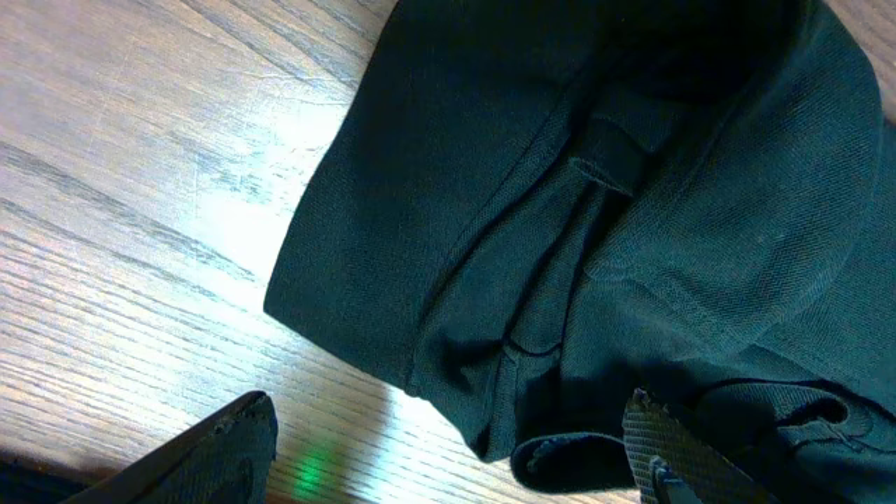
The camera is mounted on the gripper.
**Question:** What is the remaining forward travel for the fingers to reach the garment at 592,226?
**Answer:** About 66 mm

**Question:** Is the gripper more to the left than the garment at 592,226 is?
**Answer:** Yes

